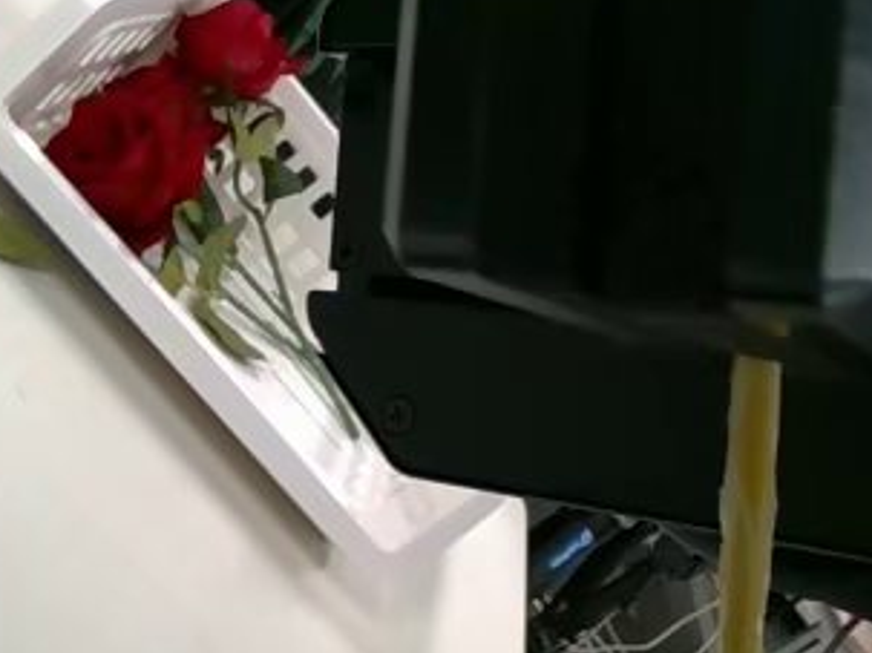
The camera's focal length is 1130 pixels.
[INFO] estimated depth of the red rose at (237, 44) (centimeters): 75
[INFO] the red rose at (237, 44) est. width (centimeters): 6
